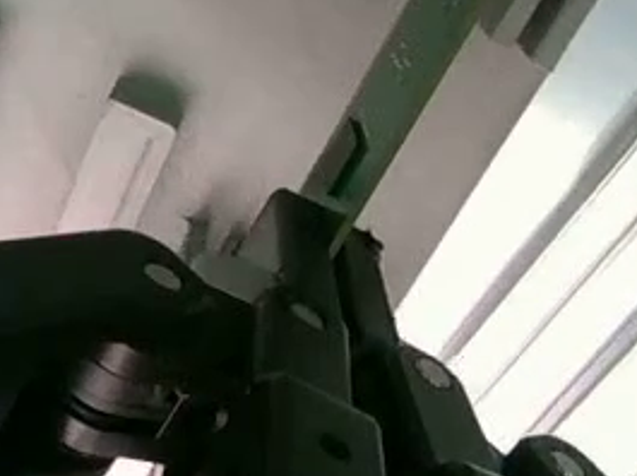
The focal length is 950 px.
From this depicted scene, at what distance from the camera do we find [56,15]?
0.715 feet

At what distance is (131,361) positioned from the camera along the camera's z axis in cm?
10.5

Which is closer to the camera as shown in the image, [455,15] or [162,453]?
[162,453]

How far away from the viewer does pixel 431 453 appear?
0.109 meters

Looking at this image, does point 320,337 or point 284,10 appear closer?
point 320,337

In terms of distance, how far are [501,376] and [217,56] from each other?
0.403ft

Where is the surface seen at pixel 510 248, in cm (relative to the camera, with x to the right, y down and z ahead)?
(5.0, 0.3, 25.7)

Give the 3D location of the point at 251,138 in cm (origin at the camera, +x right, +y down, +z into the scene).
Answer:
(-1.7, -2.4, 23.3)

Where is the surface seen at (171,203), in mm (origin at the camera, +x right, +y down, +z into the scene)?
(-37, -9, 238)

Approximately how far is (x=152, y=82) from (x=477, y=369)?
0.401ft

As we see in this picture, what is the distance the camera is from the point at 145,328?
0.343 feet

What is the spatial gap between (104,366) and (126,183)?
12.7 cm

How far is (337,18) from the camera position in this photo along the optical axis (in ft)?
0.725

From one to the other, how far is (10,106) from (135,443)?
141 millimetres

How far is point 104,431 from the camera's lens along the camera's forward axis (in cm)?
10.7

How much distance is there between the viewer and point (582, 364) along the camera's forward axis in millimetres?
274

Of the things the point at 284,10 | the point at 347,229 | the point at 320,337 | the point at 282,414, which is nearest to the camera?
the point at 282,414

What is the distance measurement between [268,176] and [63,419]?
0.137 meters

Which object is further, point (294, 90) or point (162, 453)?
point (294, 90)

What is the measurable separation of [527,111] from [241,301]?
0.137 metres

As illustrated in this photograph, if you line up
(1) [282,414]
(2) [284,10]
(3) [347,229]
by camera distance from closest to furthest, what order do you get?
(1) [282,414], (3) [347,229], (2) [284,10]

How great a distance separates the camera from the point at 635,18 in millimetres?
231

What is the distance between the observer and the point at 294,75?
0.743 feet
